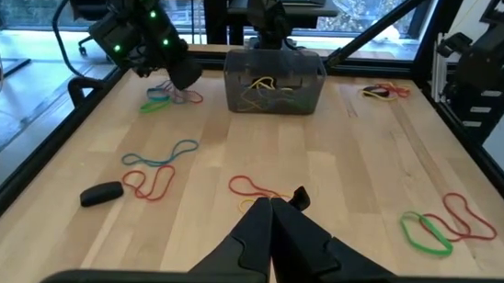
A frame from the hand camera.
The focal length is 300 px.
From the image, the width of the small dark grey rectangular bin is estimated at 186 mm.
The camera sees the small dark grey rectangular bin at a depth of 676 mm.
